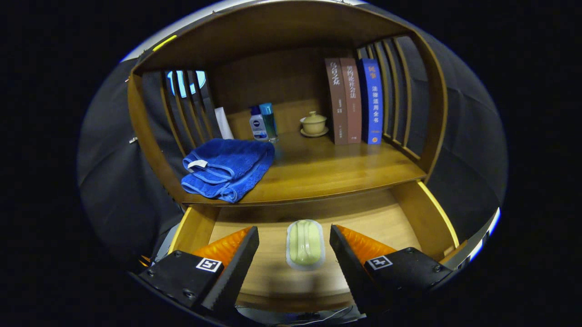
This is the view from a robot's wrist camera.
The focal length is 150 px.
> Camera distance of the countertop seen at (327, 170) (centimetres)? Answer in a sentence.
The range from the camera to the countertop seen at (327, 170) is 29.2 centimetres.
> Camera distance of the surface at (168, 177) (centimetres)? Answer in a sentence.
The range from the camera to the surface at (168, 177) is 23.0 centimetres.
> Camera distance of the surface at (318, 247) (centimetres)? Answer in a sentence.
The range from the camera to the surface at (318, 247) is 24.1 centimetres.
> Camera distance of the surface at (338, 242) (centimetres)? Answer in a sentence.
The range from the camera to the surface at (338, 242) is 11.5 centimetres.
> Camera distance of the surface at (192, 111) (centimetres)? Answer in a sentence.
The range from the camera to the surface at (192, 111) is 31.6 centimetres.
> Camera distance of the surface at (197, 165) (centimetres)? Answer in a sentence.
The range from the camera to the surface at (197, 165) is 26.6 centimetres.
